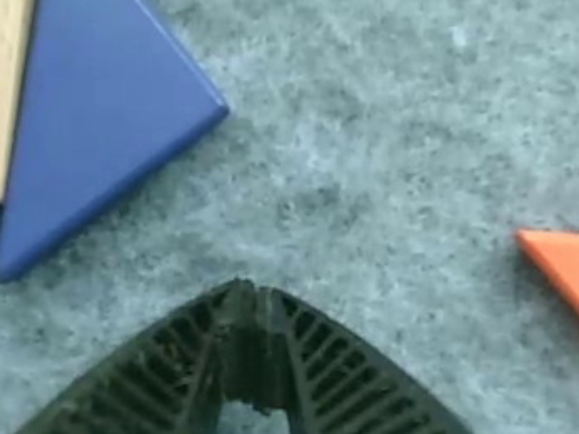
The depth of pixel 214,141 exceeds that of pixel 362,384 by 1.2 inches.
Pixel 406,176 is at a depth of 5.3 inches.
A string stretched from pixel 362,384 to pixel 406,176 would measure 1.8 inches.
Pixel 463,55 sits 5.3 inches from the camera.
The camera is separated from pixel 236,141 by 5.3 inches.
